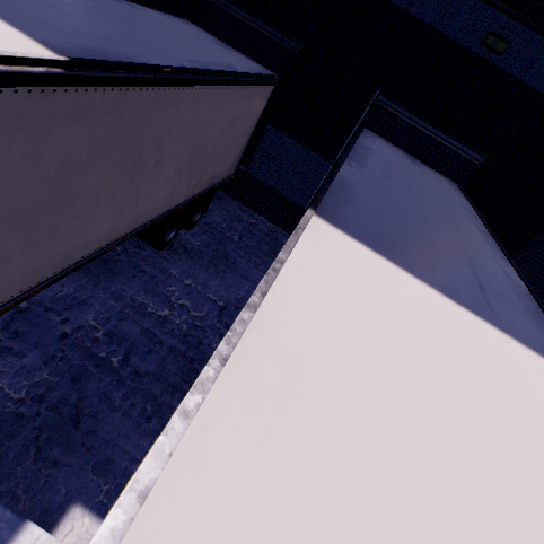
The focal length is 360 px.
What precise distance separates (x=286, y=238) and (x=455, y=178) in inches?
193

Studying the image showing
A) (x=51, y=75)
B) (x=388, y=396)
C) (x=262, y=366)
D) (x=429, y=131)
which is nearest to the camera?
(x=262, y=366)

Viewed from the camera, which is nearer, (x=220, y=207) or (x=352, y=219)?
(x=352, y=219)

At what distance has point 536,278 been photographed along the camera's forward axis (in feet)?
30.9

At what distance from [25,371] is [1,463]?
3.88 ft

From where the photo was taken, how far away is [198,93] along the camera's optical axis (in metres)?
5.20

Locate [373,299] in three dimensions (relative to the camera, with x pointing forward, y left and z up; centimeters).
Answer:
(227, -63, -17)

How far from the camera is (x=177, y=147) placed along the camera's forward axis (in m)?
5.66

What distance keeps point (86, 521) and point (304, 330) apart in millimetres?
4229

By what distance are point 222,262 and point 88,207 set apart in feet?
15.2

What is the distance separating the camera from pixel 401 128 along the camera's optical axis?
28.1 ft

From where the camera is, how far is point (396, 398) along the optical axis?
167cm

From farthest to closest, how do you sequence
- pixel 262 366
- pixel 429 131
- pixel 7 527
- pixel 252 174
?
pixel 252 174
pixel 429 131
pixel 7 527
pixel 262 366

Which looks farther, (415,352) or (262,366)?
(415,352)

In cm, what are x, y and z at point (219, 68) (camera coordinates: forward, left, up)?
(573, 85, 333)

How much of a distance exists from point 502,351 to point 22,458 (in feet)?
17.0

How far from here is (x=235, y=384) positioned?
130cm

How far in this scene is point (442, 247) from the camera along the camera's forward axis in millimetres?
3893

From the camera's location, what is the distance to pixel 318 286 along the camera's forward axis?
81.9 inches

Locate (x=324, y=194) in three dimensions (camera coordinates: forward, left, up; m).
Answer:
(3.28, -0.48, 0.72)

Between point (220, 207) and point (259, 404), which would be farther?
point (220, 207)

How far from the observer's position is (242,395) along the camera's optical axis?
4.21ft

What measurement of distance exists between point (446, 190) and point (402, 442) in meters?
6.79
